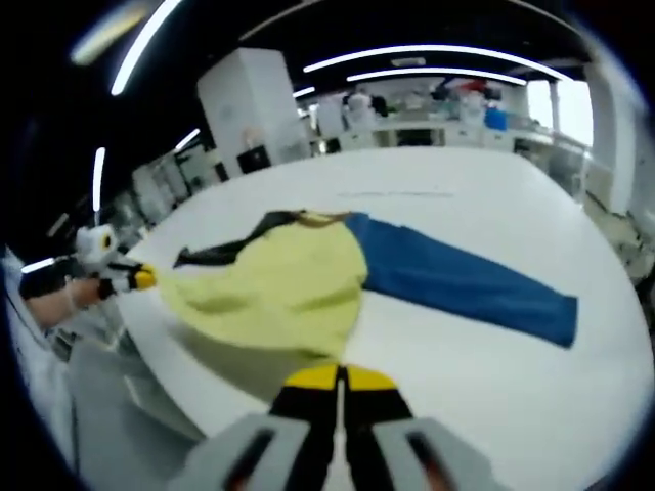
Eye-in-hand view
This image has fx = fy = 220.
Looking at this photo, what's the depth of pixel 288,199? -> 0.635 m
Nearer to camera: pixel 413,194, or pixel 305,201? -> pixel 413,194
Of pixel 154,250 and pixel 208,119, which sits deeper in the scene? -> pixel 208,119
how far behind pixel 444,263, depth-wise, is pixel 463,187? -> 0.178 m
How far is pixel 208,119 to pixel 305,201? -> 3.168 m
